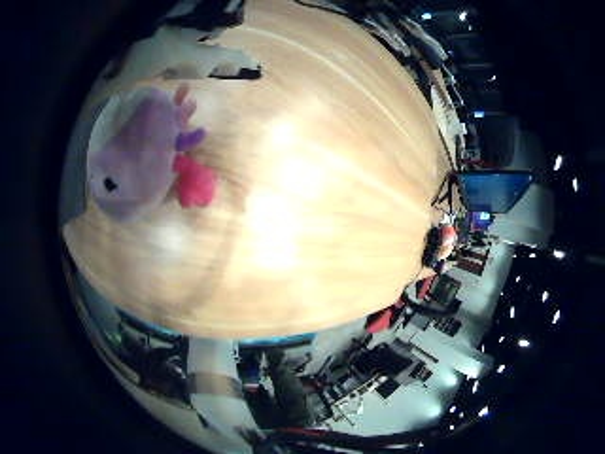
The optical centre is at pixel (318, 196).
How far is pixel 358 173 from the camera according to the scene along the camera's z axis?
0.22 metres

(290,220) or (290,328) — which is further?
(290,328)

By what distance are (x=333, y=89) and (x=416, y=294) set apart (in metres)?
2.58

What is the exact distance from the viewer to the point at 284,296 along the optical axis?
0.19 m

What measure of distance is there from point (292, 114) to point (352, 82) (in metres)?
0.14

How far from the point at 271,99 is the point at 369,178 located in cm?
19.4

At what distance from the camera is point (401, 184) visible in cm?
29.1

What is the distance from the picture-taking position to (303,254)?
0.645ft

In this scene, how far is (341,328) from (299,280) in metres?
1.84

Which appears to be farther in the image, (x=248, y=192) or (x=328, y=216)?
(x=328, y=216)

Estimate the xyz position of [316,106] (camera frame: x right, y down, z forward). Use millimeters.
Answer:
(0, -136, 169)

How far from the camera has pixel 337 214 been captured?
21.4cm

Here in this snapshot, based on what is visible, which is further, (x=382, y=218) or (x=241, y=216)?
(x=382, y=218)

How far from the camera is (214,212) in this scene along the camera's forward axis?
0.13 meters

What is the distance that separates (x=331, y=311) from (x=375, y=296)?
0.15m

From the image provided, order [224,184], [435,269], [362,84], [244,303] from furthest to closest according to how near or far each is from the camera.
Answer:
[435,269]
[362,84]
[244,303]
[224,184]

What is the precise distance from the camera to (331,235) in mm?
215

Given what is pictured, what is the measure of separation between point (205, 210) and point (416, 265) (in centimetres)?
77.3

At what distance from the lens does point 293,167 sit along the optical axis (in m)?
0.17

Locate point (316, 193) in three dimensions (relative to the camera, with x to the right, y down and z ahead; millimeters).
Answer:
(0, -16, 191)

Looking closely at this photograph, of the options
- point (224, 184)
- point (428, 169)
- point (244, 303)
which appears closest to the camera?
point (224, 184)

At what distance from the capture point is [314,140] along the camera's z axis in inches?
6.98

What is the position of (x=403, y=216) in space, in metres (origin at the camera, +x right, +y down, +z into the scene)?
(0.216, 0.027, 0.315)
